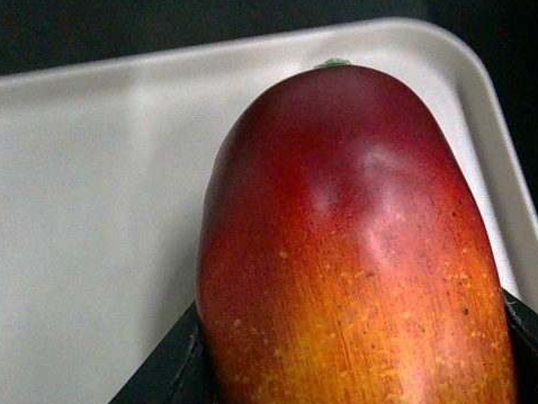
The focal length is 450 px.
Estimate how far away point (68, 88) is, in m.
0.17
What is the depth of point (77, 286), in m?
0.15
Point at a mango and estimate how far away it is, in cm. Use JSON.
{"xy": [357, 288], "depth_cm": 7.0}
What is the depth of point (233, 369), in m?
0.07
